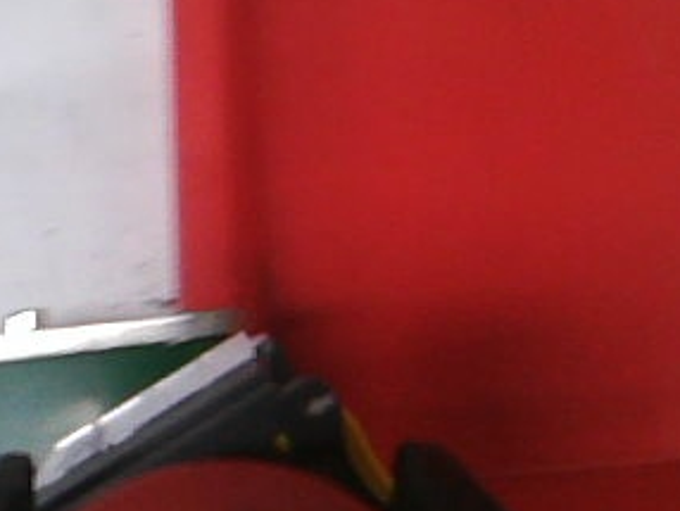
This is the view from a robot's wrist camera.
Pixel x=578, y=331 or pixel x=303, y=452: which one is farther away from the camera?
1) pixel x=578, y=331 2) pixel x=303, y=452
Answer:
1)
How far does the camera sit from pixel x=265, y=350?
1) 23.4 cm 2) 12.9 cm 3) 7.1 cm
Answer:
2)
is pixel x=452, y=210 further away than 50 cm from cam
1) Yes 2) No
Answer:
2)
